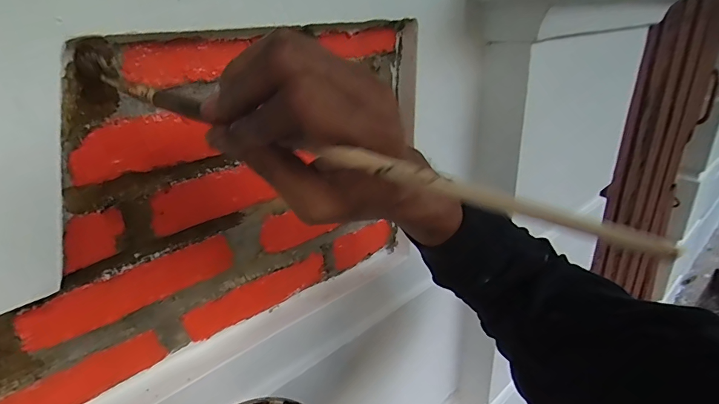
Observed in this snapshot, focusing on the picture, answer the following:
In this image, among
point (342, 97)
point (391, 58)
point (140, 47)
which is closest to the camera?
point (342, 97)

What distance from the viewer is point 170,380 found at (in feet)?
1.20

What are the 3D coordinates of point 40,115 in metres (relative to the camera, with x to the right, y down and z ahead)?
(-0.181, -0.049, 0.234)

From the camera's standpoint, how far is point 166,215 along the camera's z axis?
32.8cm

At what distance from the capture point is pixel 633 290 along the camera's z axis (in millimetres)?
1297

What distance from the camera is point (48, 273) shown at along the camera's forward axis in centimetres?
26.8

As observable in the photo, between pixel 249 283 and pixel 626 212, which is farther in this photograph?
pixel 626 212

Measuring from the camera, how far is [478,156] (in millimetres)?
544

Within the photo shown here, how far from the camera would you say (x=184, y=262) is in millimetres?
351

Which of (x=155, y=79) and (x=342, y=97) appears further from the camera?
(x=155, y=79)

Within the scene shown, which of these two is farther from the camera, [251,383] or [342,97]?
[251,383]

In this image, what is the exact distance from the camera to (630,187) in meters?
1.07

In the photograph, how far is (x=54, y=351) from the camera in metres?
0.31

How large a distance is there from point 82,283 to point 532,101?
0.89 m

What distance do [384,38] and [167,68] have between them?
0.681ft

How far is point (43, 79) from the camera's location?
0.23m

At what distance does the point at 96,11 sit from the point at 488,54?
0.39m

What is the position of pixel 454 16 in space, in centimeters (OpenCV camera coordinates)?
(10.4, -20.4, 45.3)

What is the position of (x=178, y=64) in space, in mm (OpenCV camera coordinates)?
(-128, -98, 293)

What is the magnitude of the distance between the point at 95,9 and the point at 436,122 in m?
0.41

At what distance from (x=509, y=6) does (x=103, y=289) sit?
47.0 cm

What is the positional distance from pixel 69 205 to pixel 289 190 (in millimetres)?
173

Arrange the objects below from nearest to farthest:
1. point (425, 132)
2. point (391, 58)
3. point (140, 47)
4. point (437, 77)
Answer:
point (140, 47) < point (391, 58) < point (437, 77) < point (425, 132)
